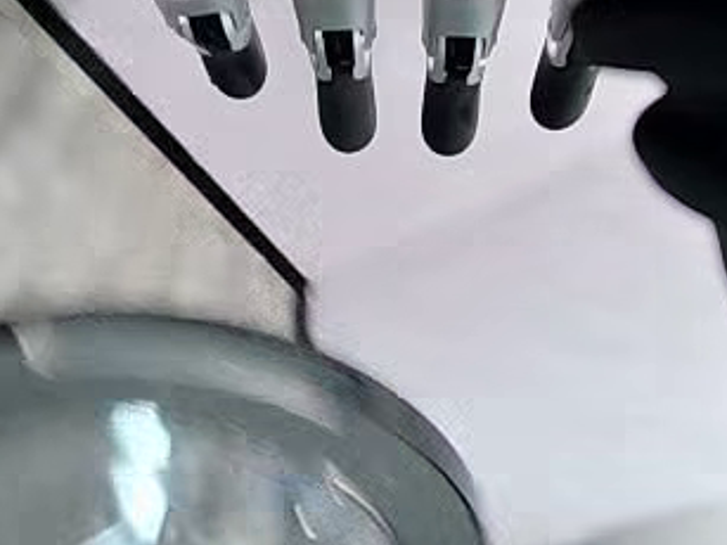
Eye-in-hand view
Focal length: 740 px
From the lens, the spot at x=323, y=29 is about 16 cm away.
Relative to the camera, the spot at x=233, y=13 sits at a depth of 16 cm.
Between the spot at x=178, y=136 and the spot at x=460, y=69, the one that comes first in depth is the spot at x=460, y=69.
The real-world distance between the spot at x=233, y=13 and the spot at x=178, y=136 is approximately 139 cm.
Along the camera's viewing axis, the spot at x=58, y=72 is 128 cm out.
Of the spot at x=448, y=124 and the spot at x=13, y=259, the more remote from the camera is the spot at x=13, y=259.
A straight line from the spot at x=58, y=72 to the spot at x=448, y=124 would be 125 cm long.
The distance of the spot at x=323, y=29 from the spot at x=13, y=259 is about 98 cm.
